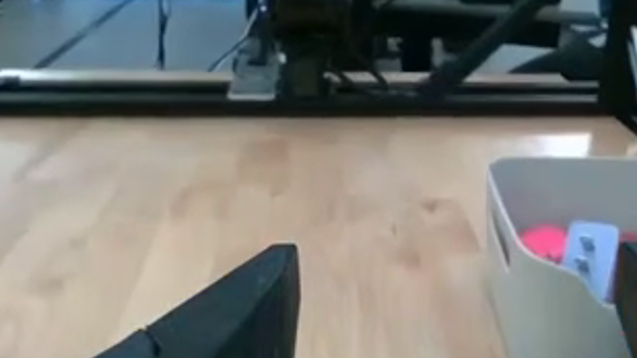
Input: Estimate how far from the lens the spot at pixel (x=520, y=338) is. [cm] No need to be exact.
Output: 35 cm.
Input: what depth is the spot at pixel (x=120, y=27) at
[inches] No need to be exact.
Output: 157 in.
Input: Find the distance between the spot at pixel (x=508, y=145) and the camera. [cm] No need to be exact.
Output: 66 cm.
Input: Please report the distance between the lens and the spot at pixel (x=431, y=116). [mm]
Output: 738 mm.
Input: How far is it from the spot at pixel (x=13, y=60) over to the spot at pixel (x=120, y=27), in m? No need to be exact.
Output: 0.65 m.
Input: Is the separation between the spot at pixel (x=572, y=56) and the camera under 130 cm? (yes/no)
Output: Yes.
